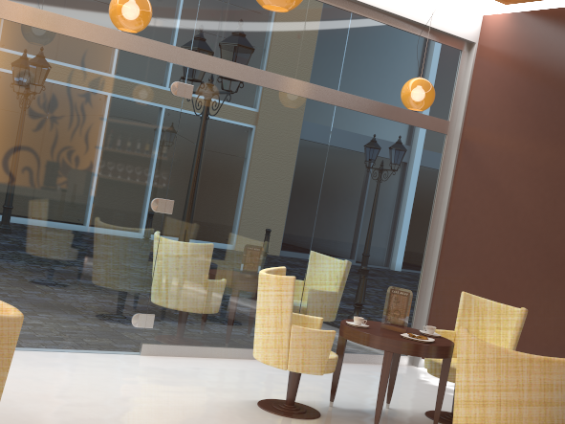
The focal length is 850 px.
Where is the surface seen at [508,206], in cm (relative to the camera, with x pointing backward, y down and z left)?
(-846, -6, -223)

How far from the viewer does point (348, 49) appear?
8181 mm

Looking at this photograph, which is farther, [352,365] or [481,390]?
[352,365]

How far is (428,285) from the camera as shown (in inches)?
360

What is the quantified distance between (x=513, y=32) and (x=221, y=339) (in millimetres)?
4277

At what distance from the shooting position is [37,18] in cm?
641

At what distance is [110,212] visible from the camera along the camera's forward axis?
6.95 meters

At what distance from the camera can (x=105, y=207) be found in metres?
6.92

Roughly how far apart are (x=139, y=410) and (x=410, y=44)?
4.84m

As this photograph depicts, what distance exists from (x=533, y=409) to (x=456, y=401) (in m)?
0.47

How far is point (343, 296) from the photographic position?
8507mm

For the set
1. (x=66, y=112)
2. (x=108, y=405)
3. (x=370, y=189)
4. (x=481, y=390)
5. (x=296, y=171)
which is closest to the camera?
(x=481, y=390)

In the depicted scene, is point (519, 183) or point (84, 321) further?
point (519, 183)

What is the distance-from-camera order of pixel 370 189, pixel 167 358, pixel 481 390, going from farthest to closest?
pixel 370 189 → pixel 167 358 → pixel 481 390

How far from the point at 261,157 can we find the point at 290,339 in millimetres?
2276

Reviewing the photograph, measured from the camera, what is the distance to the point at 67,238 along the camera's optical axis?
266 inches

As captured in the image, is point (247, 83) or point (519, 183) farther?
point (519, 183)

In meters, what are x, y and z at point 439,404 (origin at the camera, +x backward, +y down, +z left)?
(-6.41, 1.45, -1.18)

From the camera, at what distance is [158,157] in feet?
23.4

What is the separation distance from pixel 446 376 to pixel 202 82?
3169 millimetres

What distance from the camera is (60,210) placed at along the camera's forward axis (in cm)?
670

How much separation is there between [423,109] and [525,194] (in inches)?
63.1

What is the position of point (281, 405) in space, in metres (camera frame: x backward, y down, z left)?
(-6.27, 1.43, 0.01)
